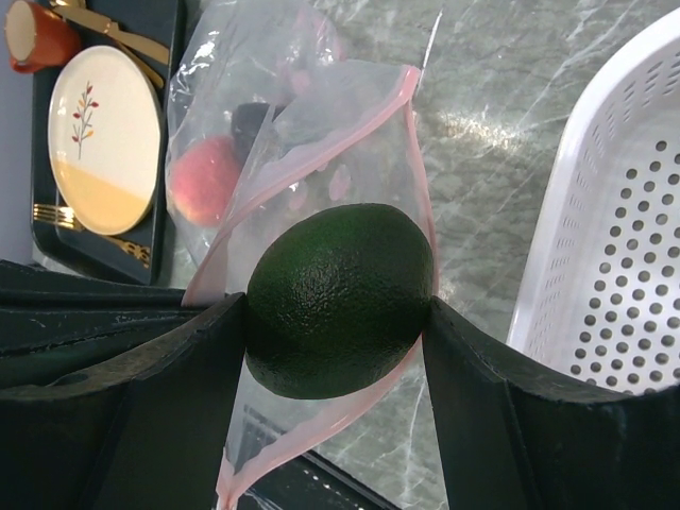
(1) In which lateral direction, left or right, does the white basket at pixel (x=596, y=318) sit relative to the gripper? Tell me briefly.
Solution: For alignment with the white basket at pixel (x=596, y=318), the direction of travel is right.
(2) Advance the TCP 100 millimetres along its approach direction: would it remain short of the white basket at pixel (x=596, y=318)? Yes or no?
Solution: No.
